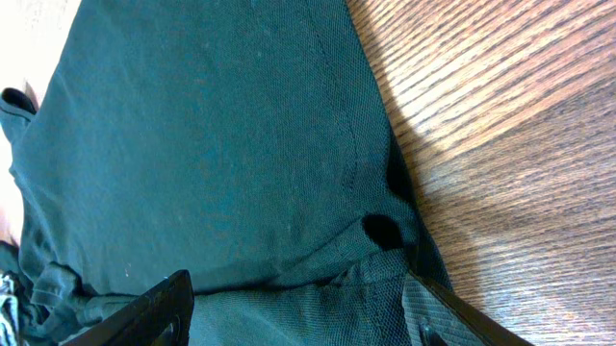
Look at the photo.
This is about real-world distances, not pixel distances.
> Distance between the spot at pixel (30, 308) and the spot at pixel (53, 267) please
18.5 centimeters
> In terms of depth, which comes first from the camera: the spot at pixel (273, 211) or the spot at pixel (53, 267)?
the spot at pixel (273, 211)
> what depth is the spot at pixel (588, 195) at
8.5 centimeters
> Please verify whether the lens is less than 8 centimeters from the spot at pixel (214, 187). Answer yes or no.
no
